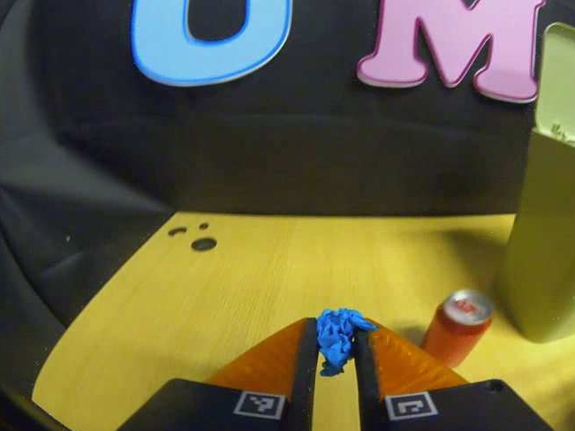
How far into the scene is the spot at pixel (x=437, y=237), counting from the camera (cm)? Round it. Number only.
52
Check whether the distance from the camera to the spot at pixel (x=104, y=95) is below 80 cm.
Yes.
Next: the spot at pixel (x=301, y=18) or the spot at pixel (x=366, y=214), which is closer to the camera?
spot at pixel (x=301, y=18)
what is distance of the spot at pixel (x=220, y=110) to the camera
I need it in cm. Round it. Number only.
45
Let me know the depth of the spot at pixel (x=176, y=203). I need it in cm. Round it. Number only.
61
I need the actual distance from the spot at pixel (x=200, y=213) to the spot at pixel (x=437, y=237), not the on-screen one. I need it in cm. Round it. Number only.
55
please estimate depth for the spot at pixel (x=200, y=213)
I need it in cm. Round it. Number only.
68
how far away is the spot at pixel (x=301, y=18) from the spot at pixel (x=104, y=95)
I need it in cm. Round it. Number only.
41
